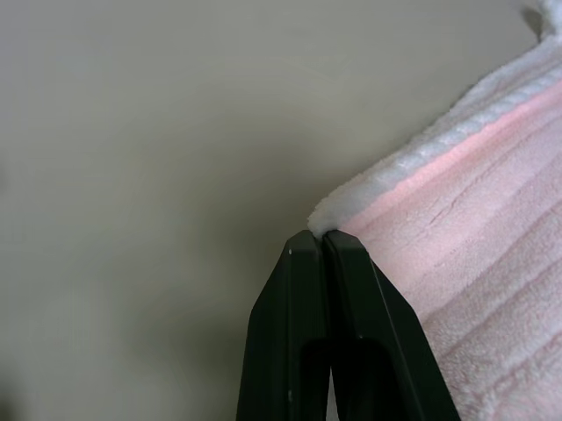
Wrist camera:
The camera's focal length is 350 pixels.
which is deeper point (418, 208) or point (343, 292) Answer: Point (418, 208)
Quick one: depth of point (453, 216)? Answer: Approximately 10.6 cm
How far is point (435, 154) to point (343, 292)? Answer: Approximately 6.8 cm
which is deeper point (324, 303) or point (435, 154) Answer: Point (435, 154)
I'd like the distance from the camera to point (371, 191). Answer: Approximately 9.8 cm
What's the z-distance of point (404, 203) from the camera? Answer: Approximately 10.5 cm
